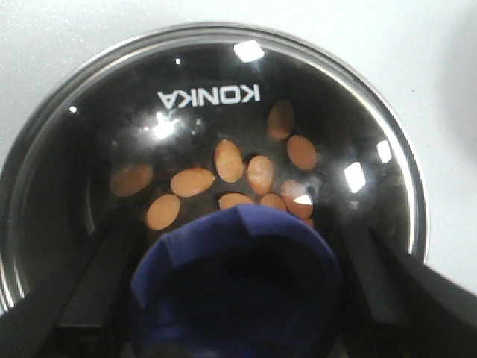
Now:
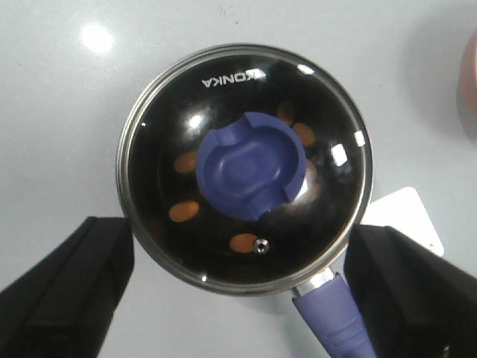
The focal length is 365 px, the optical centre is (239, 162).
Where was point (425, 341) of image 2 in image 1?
on the gripper
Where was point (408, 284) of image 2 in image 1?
on the gripper
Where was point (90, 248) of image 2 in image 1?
on the gripper
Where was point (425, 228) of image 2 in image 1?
hidden
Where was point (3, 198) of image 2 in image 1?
out of view
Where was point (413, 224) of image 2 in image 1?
hidden
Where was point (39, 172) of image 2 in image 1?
out of view
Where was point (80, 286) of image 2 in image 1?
on the gripper
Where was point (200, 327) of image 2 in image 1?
out of view
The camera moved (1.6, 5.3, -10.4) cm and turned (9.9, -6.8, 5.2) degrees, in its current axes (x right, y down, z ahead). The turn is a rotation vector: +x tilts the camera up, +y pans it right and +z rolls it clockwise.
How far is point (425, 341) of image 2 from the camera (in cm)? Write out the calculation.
Match in image 1: it moves with the camera, so can't triangulate
Depth by eye ≈ 7.1 cm
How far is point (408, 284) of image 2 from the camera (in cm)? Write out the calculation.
Match in image 1: it moves with the camera, so can't triangulate
Depth by eye ≈ 8.2 cm
